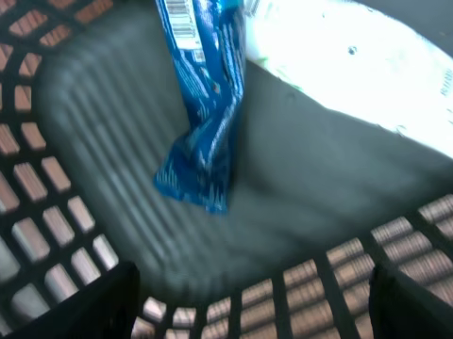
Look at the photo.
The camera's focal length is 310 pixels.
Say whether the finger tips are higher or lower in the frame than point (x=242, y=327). higher
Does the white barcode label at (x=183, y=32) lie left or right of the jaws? left
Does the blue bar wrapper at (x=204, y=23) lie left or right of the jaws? left
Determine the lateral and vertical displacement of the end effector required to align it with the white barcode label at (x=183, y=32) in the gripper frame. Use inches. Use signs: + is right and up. -1.4, 2.6
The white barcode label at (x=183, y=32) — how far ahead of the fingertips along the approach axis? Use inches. 4.3
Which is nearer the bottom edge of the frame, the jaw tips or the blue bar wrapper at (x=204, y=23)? the jaw tips
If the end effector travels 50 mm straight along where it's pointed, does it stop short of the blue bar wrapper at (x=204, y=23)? yes
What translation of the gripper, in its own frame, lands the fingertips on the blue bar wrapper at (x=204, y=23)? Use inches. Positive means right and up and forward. -0.9, 2.8, 4.1
